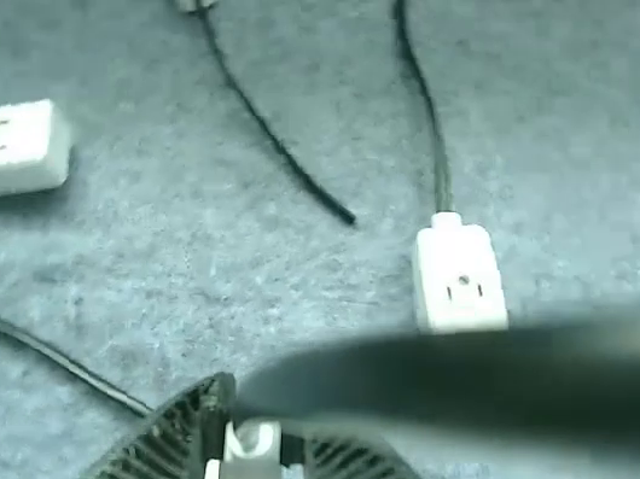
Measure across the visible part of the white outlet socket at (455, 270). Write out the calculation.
True size: about 3.2 cm
Edges: (414, 274), (497, 267)
Apparent size = sqrt((497 - 414)^2 + (274 - 267)^2) = 83 px
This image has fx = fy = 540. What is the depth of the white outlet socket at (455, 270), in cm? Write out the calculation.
Distance = focal length * true size / apparent size = 540 * 3.2 / 83 = 20.8 cm
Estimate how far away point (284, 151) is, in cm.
24.6
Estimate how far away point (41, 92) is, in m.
0.251
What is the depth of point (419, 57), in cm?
26.7
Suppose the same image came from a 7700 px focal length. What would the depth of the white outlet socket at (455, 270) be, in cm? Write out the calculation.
Distance = focal length * true size / apparent size = 7700 * 3.2 / 83 = 296.9 cm
